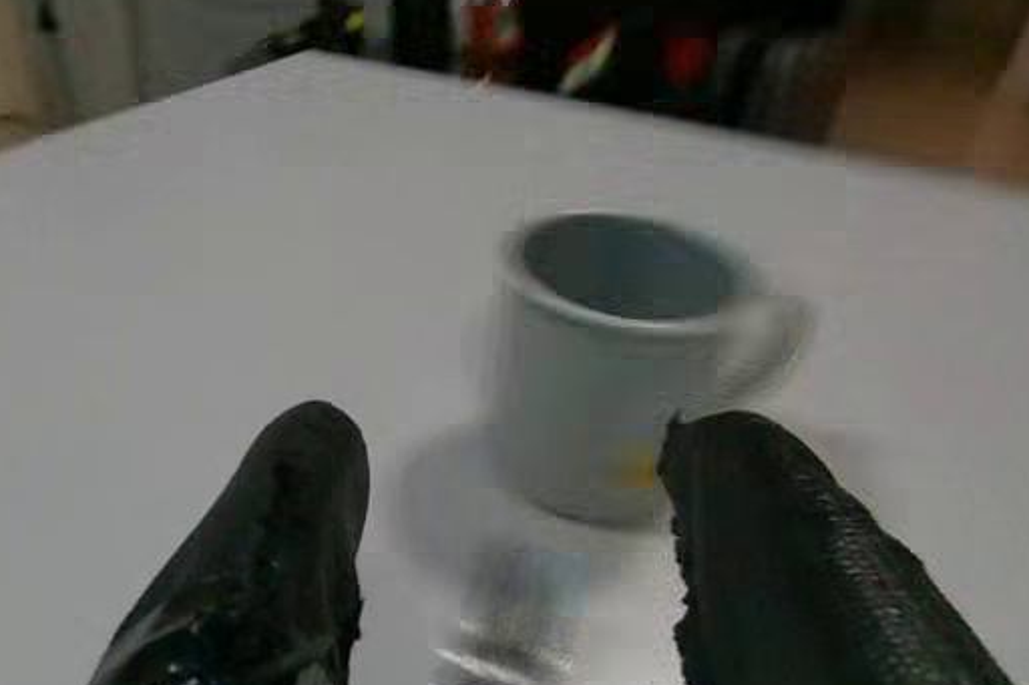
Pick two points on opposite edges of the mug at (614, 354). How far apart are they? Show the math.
Actual size: about 10.6 cm
Edges: (522, 494), (692, 236)
Apparent size = sqrt((692 - 522)^2 + (494 - 236)^2) = 309 px
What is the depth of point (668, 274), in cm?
28.2
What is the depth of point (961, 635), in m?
0.060
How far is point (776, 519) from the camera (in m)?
0.072
